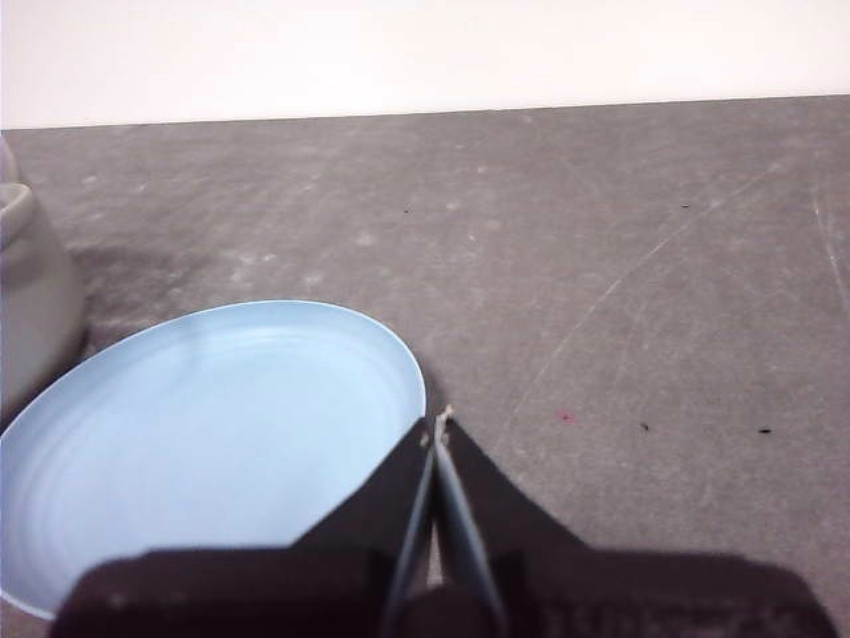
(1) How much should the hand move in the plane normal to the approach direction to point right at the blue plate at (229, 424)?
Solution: Move 10.6 cm left and 9.1 cm down.
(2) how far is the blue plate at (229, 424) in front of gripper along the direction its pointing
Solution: Around 15.4 cm to go.
